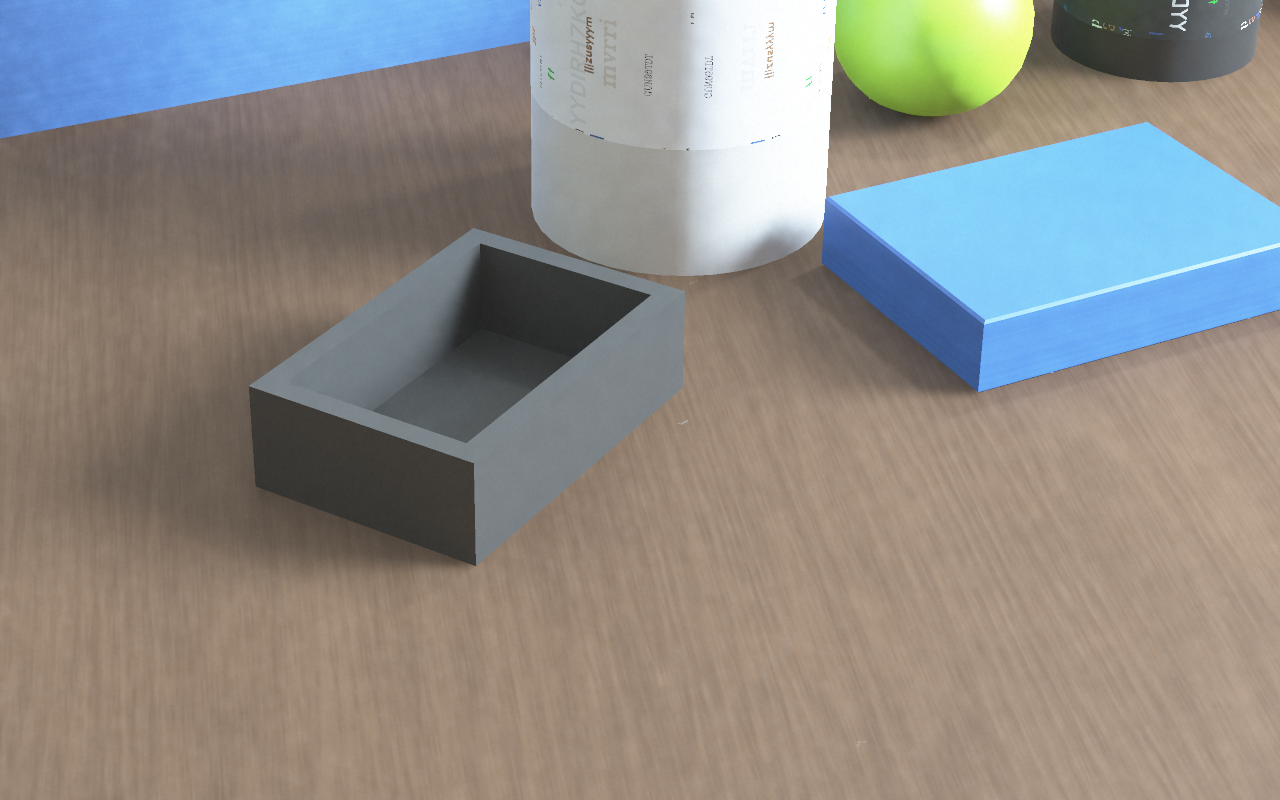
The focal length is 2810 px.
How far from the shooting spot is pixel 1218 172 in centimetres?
81.7

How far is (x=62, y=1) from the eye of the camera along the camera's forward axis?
0.86 metres

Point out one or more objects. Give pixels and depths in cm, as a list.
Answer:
- box (1058, 253): 77.3 cm

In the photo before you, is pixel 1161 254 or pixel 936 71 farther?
pixel 936 71

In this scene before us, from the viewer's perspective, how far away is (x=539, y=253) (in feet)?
2.47

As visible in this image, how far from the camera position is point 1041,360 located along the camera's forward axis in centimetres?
75.6

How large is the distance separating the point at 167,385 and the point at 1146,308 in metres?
0.27

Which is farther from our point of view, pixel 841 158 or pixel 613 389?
pixel 841 158

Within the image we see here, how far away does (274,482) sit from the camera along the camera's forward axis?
0.70 meters

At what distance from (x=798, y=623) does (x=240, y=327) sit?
202 millimetres

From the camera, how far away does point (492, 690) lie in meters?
0.64

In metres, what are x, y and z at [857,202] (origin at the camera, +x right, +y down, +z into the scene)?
(0.062, -0.056, 0.798)

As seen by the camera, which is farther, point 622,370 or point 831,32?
point 831,32

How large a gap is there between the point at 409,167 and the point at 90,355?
0.461ft

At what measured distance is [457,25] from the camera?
93.0 centimetres

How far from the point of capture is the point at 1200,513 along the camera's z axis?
70.3 centimetres

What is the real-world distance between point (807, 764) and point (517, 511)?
11.3 centimetres

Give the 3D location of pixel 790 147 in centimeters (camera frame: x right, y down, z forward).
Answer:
(4.3, -7.2, 79.9)
